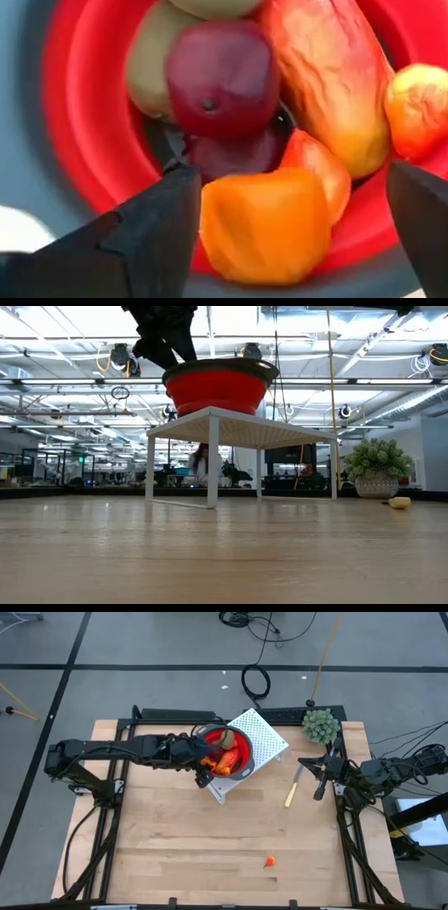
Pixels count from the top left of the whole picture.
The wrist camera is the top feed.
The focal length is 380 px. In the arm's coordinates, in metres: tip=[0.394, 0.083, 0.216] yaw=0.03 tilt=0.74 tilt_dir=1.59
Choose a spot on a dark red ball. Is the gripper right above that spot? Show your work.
Dark red ball: at (221, 76)
Spot straight below the gripper: (291, 177)
Gap right in the picture: about -0.022 m
Gap up in the picture: about 0.033 m
Picture right, in the arm's axes = (cos(yaw), sin(yaw)) = (cos(0.03), sin(0.03)) = (1.000, 0.030)
Picture up, in the arm's axes = (-sin(yaw), cos(yaw)) = (-0.030, 1.000)
Move = gap right * picture right + gap up * picture up = -0.022 * (1.000, 0.030) + 0.033 * (-0.030, 1.000) = (-0.023, 0.032) m
Goal = tip + move = (0.394, 0.083) + (-0.023, 0.032) = (0.371, 0.115) m
Length of the move = sqrt((-0.023)^2 + 0.032^2) = 0.039 m
Lined up (within 0.02 m)? 0.039 >= 0.02, so no
